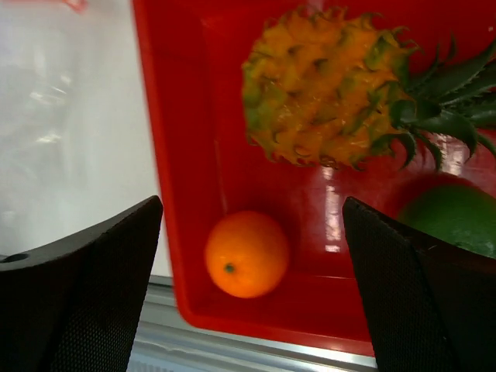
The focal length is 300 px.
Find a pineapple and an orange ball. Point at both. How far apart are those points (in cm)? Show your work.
Pineapple: at (331, 93), depth ~ 18.8 cm
Orange ball: at (246, 252), depth ~ 25.7 cm
Difference in the image plane ~ 12.9 cm
Depth difference = 25.7 - 18.8 = 6.9 cm
Distance = sqrt(difference in the image plane**2 + depth difference**2) = sqrt(12.9**2 + 6.9**2) = 14.6 cm
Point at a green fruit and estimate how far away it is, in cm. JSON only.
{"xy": [457, 213], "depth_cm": 20.6}
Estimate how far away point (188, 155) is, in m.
0.275
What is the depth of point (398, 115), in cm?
18.4
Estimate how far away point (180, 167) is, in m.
0.265
